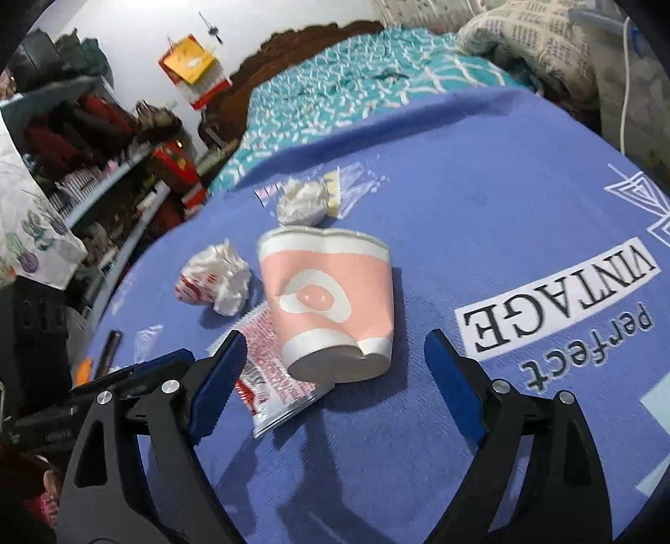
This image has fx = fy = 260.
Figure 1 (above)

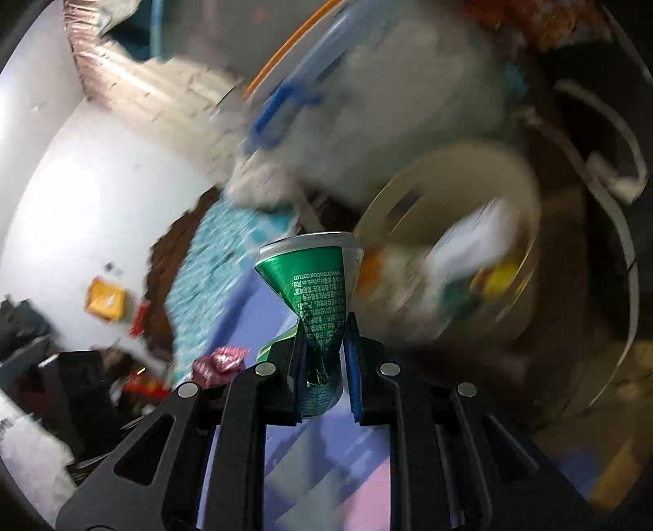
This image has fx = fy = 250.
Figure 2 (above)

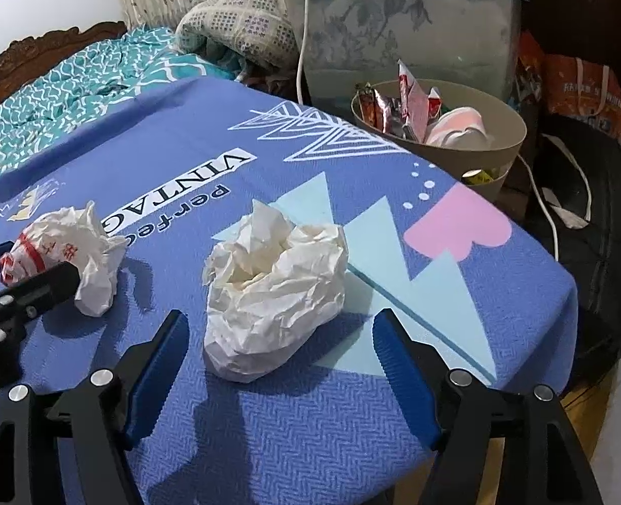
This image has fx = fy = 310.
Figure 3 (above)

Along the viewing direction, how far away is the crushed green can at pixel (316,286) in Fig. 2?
Approx. 9.8 cm

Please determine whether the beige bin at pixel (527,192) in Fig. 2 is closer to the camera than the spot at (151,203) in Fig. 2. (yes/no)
Yes

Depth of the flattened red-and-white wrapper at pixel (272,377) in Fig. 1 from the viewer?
Approx. 14.8 cm

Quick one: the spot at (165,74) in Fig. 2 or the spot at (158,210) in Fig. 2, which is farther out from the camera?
The spot at (158,210) in Fig. 2

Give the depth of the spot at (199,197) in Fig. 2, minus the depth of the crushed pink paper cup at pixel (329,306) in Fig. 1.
212.9 cm

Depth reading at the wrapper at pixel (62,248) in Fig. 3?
Approx. 13.0 cm

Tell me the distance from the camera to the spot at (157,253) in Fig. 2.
Approx. 201.9 cm

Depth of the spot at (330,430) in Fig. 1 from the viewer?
Approx. 12.6 cm

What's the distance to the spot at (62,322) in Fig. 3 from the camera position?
Approx. 14.9 cm

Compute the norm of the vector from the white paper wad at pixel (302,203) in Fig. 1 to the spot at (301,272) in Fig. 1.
Approx. 13.4 cm

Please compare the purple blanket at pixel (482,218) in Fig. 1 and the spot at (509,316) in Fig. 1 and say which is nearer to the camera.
The spot at (509,316) in Fig. 1

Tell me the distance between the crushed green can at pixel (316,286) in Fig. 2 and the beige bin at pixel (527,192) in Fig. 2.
Approx. 17.4 cm

